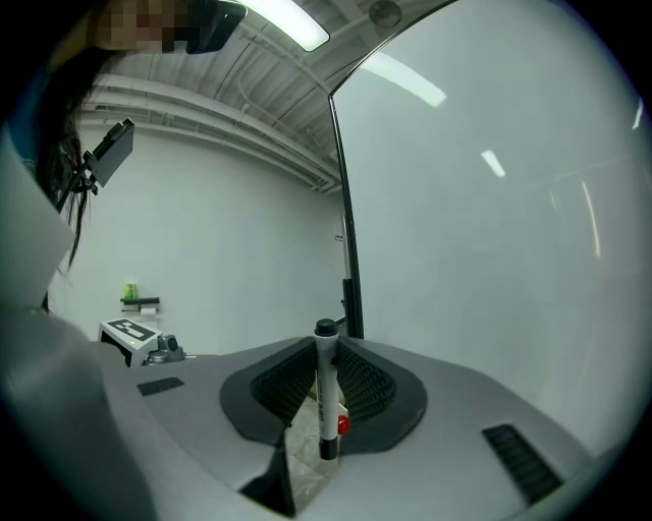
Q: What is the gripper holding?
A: It is holding a white marker with a black cap.
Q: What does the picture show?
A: A fisheye view from a gripper with a white, black-capped marker between its jaws, beside a large glossy white board in a room with an exposed ceiling.
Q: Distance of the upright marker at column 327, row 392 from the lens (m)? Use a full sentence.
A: The upright marker at column 327, row 392 lies at roughly 0.10 m from the camera.
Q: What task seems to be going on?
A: Handling a marker near a whiteboard.
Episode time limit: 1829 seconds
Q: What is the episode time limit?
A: The episode time limit is 1829 seconds.
